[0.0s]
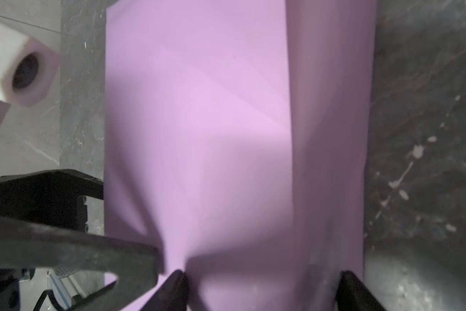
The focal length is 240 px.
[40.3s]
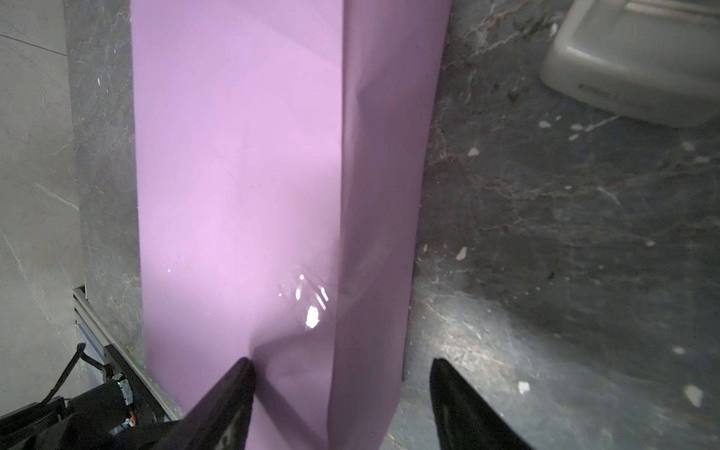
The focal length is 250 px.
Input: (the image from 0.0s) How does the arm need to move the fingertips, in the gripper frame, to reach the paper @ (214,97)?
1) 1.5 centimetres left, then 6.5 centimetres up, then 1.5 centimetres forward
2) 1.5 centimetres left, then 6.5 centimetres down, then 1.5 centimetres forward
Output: 1
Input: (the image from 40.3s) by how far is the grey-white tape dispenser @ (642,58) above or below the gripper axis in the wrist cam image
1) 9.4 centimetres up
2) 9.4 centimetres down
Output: 1
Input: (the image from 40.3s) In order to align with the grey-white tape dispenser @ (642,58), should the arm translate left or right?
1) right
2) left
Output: 1
